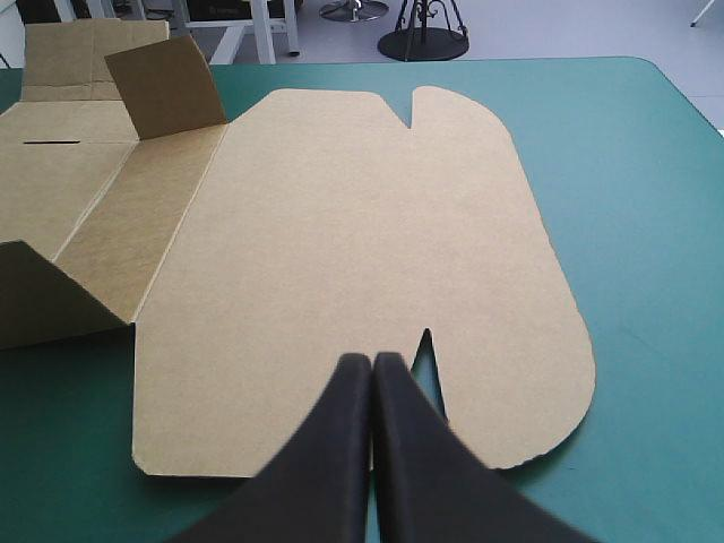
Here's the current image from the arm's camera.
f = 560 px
[INFO] range to the spot at (587, 223): 16.0 inches
[INFO] deeper of the spot at (588, 275) and the spot at (509, 103): the spot at (509, 103)
[INFO] viewer distance to the spot at (691, 375): 11.9 inches
[INFO] the spot at (20, 501)-the spot at (721, 395) closer to camera: the spot at (20, 501)
[INFO] depth reading for the spot at (224, 523): 2.5 inches
